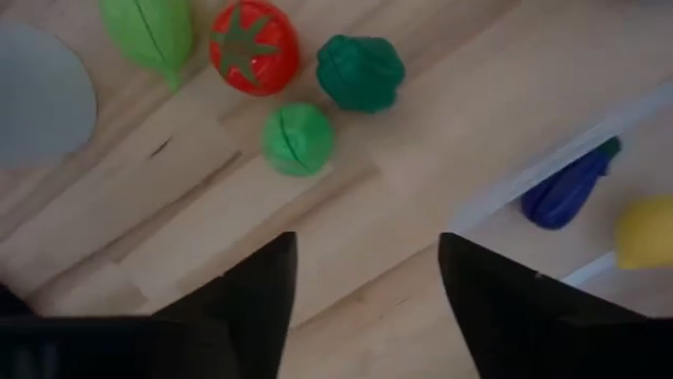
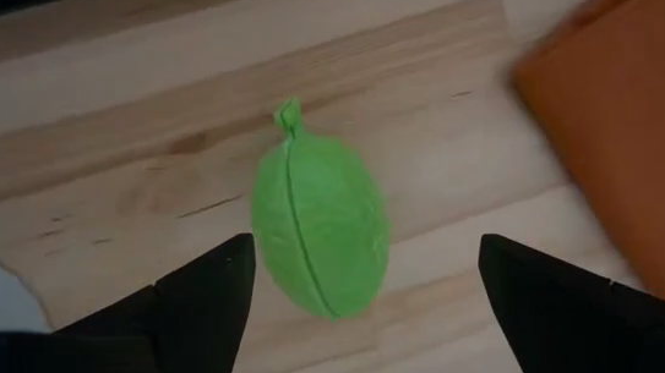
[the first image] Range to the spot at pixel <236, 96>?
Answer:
roughly 244 millimetres
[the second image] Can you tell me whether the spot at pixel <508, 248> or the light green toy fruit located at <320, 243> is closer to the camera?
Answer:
the spot at pixel <508, 248>
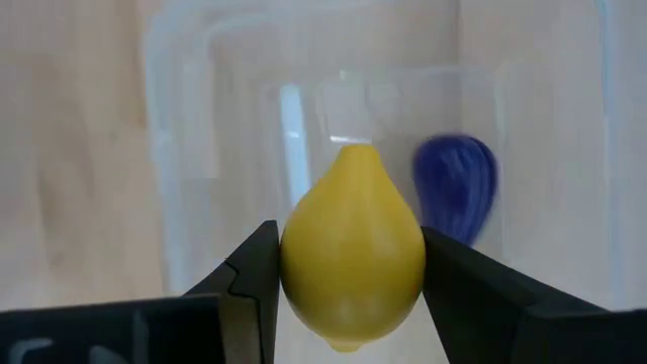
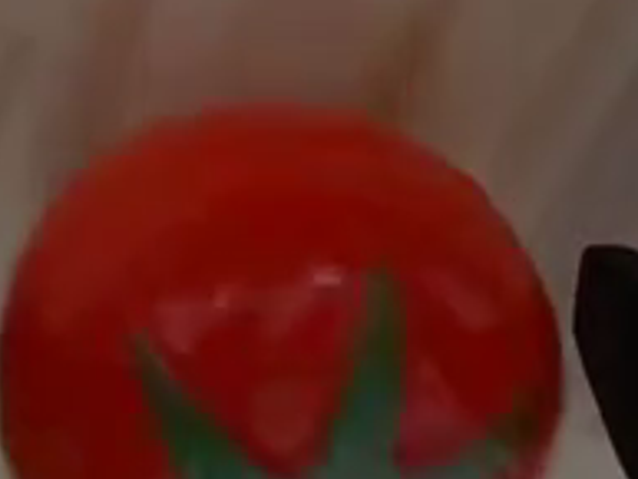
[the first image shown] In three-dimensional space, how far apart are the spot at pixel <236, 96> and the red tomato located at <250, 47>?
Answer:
roughly 61 millimetres
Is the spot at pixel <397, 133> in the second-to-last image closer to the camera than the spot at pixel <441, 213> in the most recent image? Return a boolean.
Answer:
false
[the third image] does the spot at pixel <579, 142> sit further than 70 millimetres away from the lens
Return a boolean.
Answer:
true
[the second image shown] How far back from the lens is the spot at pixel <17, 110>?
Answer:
roughly 154 millimetres
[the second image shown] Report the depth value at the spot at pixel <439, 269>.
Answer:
roughly 185 millimetres
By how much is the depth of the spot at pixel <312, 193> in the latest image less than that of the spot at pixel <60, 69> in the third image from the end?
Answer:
60 millimetres
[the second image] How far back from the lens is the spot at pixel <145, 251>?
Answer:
roughly 169 millimetres
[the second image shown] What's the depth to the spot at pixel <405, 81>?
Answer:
roughly 168 millimetres
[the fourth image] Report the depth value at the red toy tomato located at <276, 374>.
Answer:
roughly 88 millimetres
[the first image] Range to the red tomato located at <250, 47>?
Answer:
roughly 190 millimetres
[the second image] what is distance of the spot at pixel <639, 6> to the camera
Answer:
roughly 157 millimetres
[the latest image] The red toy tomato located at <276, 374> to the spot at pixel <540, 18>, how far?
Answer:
roughly 57 millimetres
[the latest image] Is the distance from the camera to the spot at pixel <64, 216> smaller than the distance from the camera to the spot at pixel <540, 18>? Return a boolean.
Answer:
true
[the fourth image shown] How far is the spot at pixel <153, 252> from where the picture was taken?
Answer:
roughly 91 millimetres
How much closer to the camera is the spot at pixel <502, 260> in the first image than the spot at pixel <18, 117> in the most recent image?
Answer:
35 millimetres
